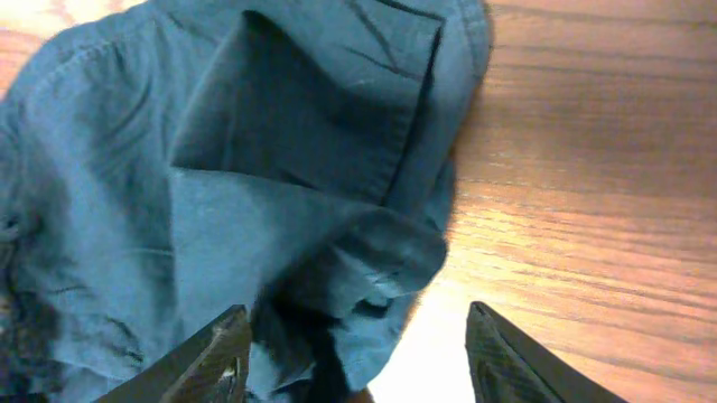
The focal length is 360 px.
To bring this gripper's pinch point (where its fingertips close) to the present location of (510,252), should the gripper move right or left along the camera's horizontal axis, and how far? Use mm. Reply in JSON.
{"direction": "right", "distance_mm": 85}

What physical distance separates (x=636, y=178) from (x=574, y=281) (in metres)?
0.060

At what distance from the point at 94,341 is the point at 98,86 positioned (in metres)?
0.191

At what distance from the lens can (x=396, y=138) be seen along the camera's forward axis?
0.222 m

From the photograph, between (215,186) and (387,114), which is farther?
(387,114)

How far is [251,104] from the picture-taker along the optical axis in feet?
0.720

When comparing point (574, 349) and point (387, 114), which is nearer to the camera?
point (574, 349)

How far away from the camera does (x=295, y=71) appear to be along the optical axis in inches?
9.49

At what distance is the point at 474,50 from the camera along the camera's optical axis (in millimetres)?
214

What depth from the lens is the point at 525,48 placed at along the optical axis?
205 millimetres

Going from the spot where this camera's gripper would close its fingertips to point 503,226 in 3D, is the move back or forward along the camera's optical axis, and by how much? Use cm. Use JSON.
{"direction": "forward", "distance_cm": 10.7}

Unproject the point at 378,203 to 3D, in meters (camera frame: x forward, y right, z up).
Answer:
(0.217, 0.014, -0.002)

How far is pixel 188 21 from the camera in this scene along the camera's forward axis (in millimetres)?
281

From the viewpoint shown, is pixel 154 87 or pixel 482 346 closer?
pixel 482 346

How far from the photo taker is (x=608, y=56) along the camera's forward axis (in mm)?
190

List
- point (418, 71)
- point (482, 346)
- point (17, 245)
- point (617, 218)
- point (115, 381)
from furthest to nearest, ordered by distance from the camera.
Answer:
point (17, 245)
point (115, 381)
point (418, 71)
point (617, 218)
point (482, 346)

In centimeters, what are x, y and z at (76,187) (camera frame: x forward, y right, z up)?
(26.7, -20.6, 0.9)

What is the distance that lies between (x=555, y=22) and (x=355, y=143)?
0.131m

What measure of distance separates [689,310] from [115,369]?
1.119 feet

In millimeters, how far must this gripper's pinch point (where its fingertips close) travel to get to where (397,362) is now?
138

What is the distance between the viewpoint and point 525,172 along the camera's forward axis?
0.200 m

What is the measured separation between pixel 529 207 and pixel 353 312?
11.3 centimetres

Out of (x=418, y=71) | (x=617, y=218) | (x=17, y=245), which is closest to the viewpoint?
(x=617, y=218)

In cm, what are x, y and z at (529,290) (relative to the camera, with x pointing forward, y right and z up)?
(19.4, 9.3, -4.9)

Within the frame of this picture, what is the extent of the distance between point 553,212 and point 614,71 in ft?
0.262

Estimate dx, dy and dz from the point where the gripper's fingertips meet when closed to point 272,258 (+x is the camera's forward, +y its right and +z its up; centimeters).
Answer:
(4.9, -3.2, 1.2)

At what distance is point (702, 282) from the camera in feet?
0.554
